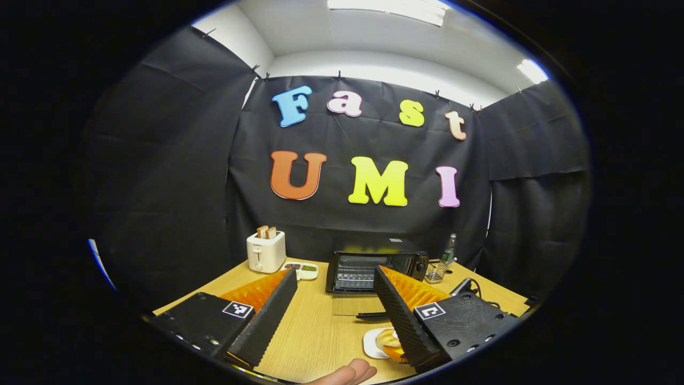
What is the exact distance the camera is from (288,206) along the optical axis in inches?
32.97

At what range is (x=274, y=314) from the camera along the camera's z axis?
7.7 cm

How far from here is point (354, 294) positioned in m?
0.465

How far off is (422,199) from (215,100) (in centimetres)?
125.1

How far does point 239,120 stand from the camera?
766 millimetres

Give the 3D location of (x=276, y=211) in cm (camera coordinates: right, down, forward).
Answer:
(-32.4, 9.1, 82.6)

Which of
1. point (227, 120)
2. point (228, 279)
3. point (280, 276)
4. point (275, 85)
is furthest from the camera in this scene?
point (275, 85)

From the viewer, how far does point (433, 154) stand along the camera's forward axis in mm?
887

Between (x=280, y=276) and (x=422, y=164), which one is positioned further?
(x=422, y=164)

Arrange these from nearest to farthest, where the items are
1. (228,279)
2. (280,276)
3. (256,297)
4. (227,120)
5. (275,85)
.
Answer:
(256,297)
(280,276)
(228,279)
(227,120)
(275,85)

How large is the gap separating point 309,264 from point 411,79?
1.543m

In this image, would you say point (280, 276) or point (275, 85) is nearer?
point (280, 276)

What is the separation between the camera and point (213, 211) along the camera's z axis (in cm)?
65.5

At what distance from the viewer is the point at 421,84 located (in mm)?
941

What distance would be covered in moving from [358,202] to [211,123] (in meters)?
0.878

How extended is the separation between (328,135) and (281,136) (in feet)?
0.855

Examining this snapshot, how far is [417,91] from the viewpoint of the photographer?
3.031 feet

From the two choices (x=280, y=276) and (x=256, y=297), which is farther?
(x=280, y=276)

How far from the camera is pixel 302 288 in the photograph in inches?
19.06

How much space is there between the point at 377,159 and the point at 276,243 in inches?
27.42

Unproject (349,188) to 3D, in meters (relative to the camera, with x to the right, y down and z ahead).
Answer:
(0.050, -0.043, 0.876)

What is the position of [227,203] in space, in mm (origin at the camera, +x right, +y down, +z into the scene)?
(-582, 45, 751)

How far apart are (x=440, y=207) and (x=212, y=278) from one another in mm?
1323
